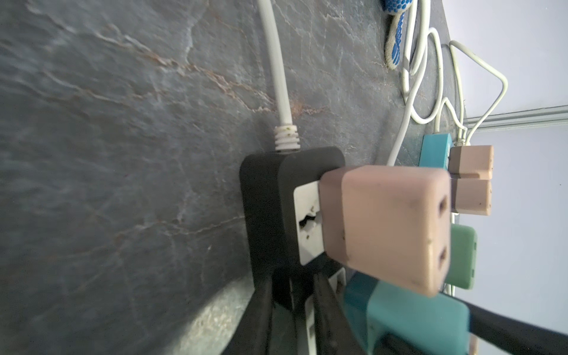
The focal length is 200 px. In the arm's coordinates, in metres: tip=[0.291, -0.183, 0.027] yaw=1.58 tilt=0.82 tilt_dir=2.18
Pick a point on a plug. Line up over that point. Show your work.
Plug: pixel (385, 206)
Where the gripper would land: (286, 289)
Error right in the picture ≈ 0.011 m
Error up in the picture ≈ 0.041 m
Picture right, in the arm's axes = (cos(yaw), sin(yaw)) = (cos(1.58), sin(1.58)) = (-0.009, 1.000)
Picture up, in the arm's axes = (-sin(yaw), cos(yaw)) = (-1.000, -0.009)
Move = error right × picture right + error up × picture up = 0.011 × (-0.009, 1.000) + 0.041 × (-1.000, -0.009) = (-0.041, 0.011) m
Target = tip + move = (0.291, -0.183) + (-0.041, 0.011) = (0.250, -0.172) m
Length of the move = √((-0.041)² + 0.011²) = 0.042 m
Already lined up (within 0.02 m)? 0.042 ≥ 0.02, so no
